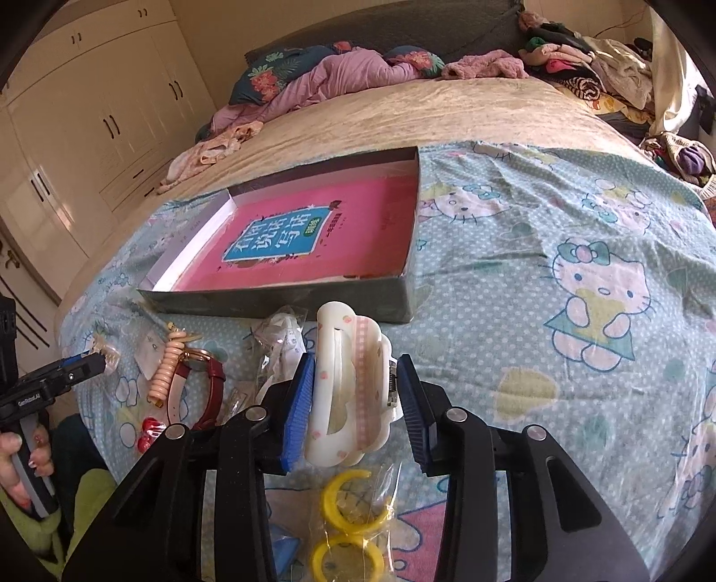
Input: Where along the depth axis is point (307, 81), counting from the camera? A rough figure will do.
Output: I'd estimate 112 cm.
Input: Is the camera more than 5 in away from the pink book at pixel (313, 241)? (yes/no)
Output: yes
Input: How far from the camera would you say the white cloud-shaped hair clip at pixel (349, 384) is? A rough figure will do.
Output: I'd estimate 12 cm.
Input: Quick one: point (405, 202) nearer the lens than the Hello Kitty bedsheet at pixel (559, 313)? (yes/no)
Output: no
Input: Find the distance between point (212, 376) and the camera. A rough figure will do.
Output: It's roughly 18 cm from the lens.
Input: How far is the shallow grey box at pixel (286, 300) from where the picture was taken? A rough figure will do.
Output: The depth is 18 cm.
